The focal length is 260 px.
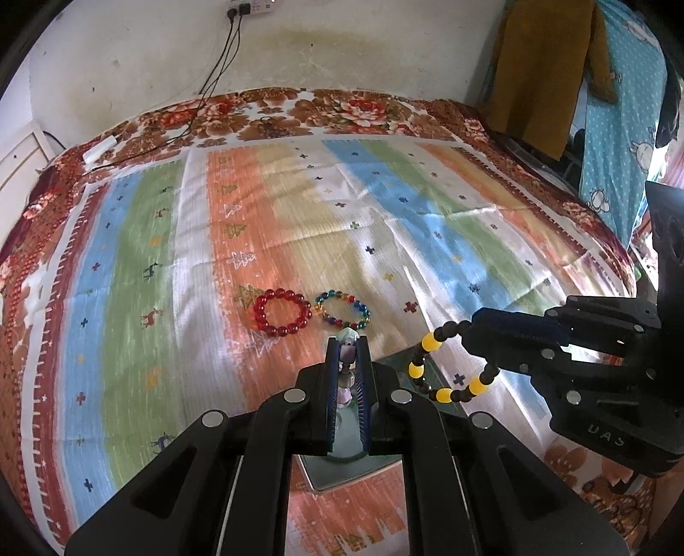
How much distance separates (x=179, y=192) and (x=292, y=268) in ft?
1.06

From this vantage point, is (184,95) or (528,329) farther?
(184,95)

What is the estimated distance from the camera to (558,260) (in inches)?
19.11

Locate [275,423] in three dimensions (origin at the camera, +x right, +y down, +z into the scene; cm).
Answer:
(-2.0, 3.9, 6.4)

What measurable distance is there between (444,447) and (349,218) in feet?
1.35

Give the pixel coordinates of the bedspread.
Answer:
(299, 223)

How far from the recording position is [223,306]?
29.9 cm

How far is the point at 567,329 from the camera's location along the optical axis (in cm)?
10.1

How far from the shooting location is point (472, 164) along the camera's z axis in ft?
2.52

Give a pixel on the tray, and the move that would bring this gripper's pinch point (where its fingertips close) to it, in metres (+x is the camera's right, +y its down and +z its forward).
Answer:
(342, 475), offset (-0.003, 0.144, 0.066)

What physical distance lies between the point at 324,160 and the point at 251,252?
13.22 inches

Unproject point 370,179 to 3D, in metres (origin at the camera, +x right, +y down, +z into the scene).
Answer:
(0.051, -0.223, 0.541)

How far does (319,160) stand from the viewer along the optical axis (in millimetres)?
573

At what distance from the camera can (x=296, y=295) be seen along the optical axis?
1.067ft

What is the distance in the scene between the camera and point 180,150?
0.55 meters

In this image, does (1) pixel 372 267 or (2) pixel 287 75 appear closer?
(1) pixel 372 267

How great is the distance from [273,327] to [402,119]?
0.92 m

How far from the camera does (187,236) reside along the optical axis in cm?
36.5

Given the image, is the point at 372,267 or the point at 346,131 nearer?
the point at 372,267
